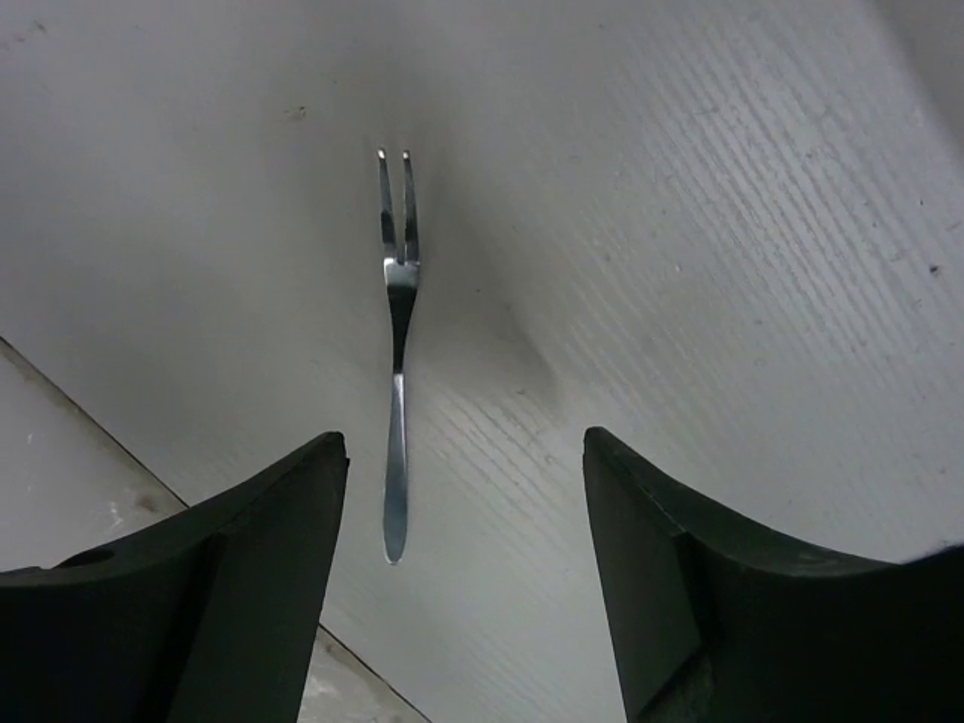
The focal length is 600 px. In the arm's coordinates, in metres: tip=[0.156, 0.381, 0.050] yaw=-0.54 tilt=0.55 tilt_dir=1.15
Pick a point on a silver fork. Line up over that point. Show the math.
Silver fork: pixel (399, 255)
Where the gripper would land: (473, 404)
Offset right in the picture ≈ -0.018 m
Offset up in the picture ≈ 0.043 m
Picture right, in the arm's axes = (cos(yaw), sin(yaw)) = (cos(-0.54), sin(-0.54)) = (0.858, -0.514)
Picture up, in the arm's axes = (-sin(yaw), cos(yaw)) = (0.514, 0.858)
Move = offset right × picture right + offset up × picture up = -0.018 × (0.858, -0.514) + 0.043 × (0.514, 0.858) = (0.007, 0.046) m
Target = tip + move = (0.156, 0.381) + (0.007, 0.046) = (0.163, 0.427) m
Length of the move = √(0.007² + 0.046²) = 0.047 m
Already lined up (within 0.02 m)? 0.047 ≥ 0.02, so no
